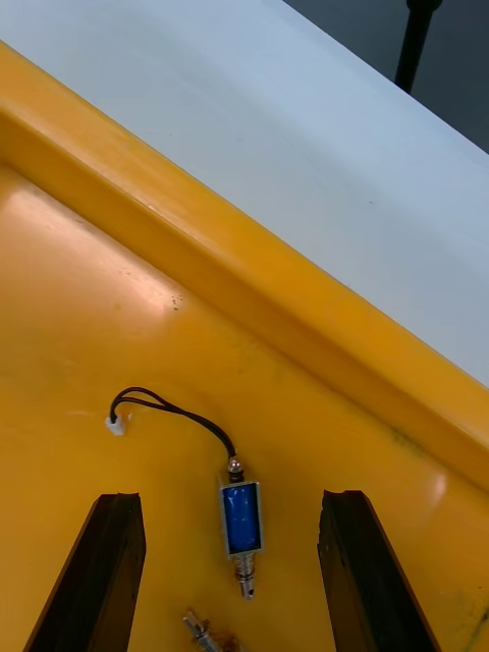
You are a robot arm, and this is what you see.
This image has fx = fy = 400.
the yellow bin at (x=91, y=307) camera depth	165 mm
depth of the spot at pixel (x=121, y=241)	164 mm
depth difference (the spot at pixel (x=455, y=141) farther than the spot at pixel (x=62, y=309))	30 mm
